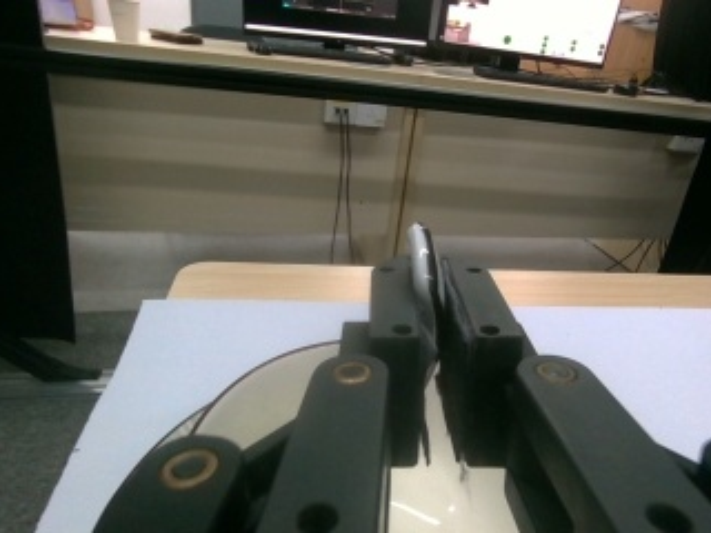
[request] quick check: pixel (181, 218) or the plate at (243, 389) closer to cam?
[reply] plate at (243, 389)
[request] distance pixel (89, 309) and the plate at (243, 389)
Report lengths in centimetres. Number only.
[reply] 145.3
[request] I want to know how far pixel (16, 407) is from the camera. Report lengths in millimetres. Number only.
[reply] 1082
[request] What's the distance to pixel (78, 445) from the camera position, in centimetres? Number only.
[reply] 22.2
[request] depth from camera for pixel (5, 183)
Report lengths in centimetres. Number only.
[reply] 97.5
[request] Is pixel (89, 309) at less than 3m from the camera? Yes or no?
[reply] yes
